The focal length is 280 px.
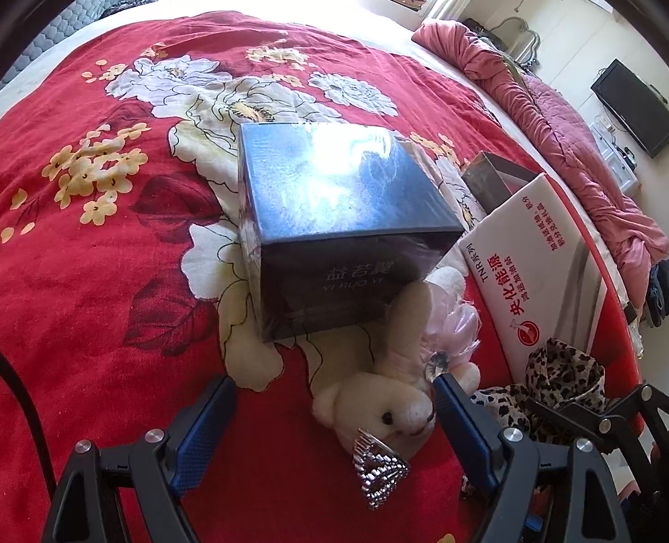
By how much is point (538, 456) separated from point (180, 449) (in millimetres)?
103

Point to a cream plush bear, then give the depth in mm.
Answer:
(384, 392), 97 mm

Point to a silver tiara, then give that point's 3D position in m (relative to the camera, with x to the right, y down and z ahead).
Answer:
(379, 474), at (0.016, 0.072, 0.081)

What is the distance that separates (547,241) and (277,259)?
151mm

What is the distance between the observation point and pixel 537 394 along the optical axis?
117mm

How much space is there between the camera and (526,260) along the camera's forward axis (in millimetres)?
143

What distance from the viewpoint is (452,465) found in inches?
4.47

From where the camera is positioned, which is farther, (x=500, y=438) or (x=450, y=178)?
(x=450, y=178)

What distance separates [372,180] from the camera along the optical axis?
99mm

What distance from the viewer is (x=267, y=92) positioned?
222 mm

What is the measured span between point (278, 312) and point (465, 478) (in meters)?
0.134

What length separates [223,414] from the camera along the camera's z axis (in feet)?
0.299

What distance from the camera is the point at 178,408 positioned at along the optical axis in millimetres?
91

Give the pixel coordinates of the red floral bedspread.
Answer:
[87,278]

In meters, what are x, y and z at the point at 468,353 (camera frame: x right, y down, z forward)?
(0.067, 0.040, 0.125)

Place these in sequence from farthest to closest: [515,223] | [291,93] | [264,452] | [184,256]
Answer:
[291,93], [515,223], [184,256], [264,452]

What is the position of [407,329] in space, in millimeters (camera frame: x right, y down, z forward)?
(31, 24, 113)

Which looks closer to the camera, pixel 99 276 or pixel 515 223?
pixel 99 276

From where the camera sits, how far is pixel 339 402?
100 millimetres

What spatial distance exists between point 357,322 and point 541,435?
0.427ft

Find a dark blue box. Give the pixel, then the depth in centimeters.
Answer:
(339, 219), 8.3 centimeters

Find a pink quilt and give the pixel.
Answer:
(567, 132)
